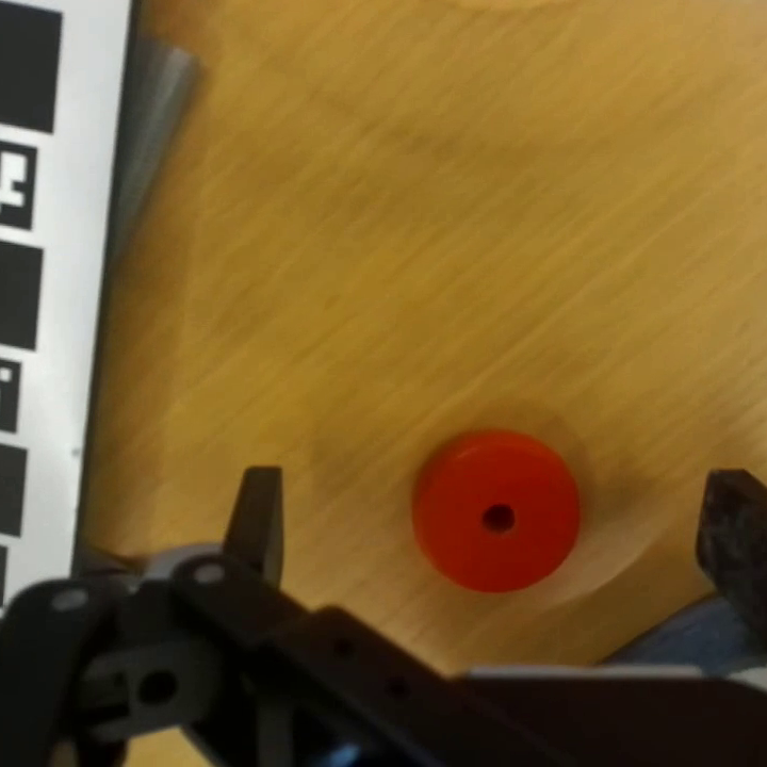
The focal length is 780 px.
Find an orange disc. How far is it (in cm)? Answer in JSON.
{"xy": [477, 489], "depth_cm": 16.9}
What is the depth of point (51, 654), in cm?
9.6
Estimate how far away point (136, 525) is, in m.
0.182
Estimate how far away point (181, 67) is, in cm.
14.7
